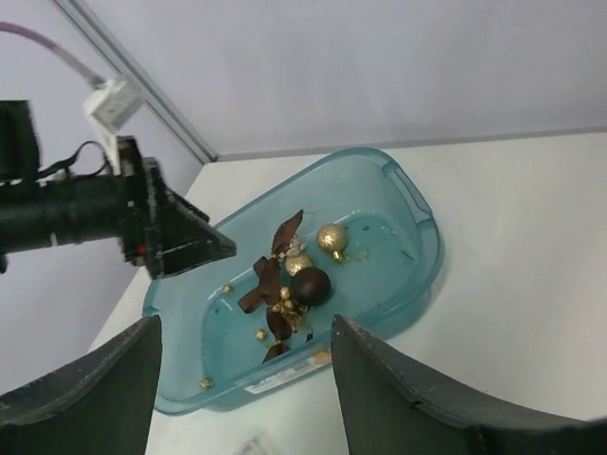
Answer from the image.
the dark bauble near (309, 283) measured width (cm) ... 4.6
the gold bauble near (294, 264) depth from viewpoint (cm) ... 54.9
the dark bauble near (309, 283) ↔ the gold bauble near (294, 264) distance (cm) ... 4.8
